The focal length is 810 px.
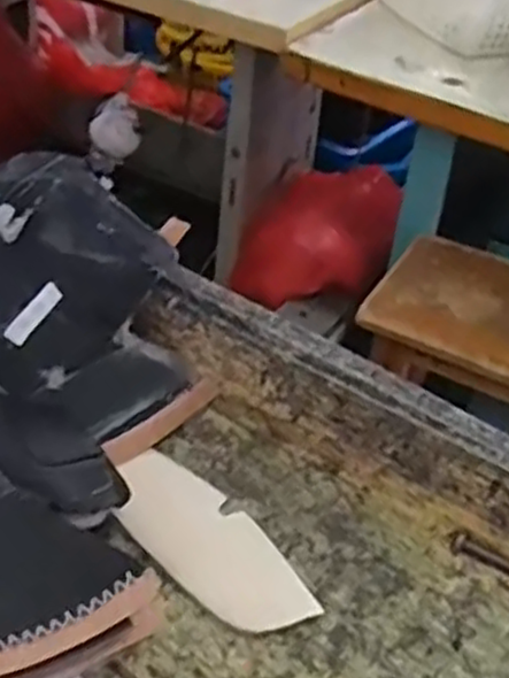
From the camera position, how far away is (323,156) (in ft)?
5.494

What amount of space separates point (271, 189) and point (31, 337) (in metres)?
1.123

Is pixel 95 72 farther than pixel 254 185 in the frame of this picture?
Yes

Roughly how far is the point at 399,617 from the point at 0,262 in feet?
1.104

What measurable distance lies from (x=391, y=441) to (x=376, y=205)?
1.007 metres

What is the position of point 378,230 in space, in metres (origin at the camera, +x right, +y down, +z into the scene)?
(0.225, -0.199, 1.452)

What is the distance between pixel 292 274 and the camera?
146.0 centimetres

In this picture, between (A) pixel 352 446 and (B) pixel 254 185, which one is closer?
(A) pixel 352 446

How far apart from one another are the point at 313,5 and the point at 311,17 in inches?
2.20

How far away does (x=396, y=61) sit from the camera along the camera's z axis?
45.20 inches

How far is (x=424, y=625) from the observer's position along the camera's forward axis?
47.2 cm

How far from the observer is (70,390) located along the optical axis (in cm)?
54.2

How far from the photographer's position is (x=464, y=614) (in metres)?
0.478

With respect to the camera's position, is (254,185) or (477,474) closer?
(477,474)

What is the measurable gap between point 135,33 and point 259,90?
116.6 cm

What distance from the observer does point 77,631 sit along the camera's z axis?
37.5 cm

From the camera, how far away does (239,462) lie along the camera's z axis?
0.553 metres

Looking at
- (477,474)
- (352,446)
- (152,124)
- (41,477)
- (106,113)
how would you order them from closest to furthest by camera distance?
(41,477)
(477,474)
(352,446)
(106,113)
(152,124)

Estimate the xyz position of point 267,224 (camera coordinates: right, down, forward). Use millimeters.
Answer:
(23, -210, 1463)

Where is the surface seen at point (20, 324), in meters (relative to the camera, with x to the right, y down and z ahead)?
(-0.154, -0.011, 0.541)

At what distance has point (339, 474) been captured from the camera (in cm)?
55.0

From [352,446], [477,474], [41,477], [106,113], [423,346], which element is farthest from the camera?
[106,113]

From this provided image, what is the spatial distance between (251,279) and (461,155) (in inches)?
18.83
